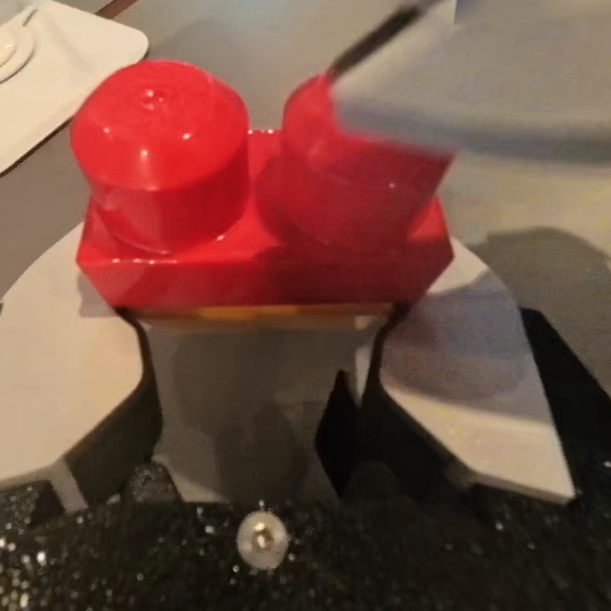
Check whether the distance from the camera to the spot at (155, 103) exceeds 10 centimetres.
no
Am I right that the spot at (382, 264) is closer to the camera than the spot at (537, 58), or not?
no
Which object lies further away from the lens, the spot at (382, 448) or the spot at (34, 605)?
the spot at (382, 448)
